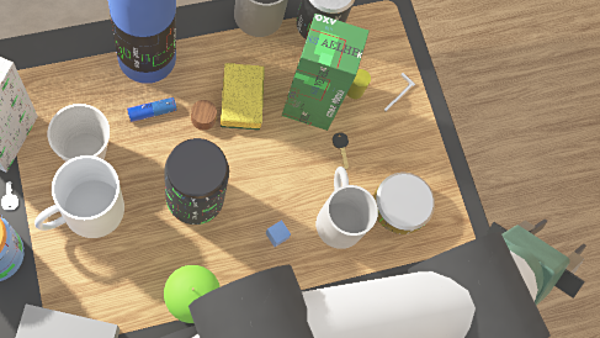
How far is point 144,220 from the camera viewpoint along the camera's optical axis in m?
1.132

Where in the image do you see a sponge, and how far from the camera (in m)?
[242, 96], 1.174 m

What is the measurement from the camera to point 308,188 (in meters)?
1.181

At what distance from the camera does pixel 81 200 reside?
1123 millimetres

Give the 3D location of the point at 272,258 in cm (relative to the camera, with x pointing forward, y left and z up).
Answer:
(114.2, 3.9, -12.6)

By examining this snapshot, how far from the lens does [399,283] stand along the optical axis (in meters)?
0.769

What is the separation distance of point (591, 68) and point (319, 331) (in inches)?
73.51

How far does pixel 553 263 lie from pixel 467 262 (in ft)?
0.589

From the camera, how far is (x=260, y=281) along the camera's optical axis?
0.691 meters

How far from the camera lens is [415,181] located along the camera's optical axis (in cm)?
116.9

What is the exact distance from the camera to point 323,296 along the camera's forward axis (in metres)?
0.734

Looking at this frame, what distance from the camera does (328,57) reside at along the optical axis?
3.339 ft

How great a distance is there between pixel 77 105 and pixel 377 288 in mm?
531

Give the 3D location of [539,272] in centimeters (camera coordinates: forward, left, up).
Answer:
(88.9, -25.5, -11.0)

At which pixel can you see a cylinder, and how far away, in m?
(203, 115), 1.159 m

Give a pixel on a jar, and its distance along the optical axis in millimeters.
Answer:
[196,180], 1007 millimeters
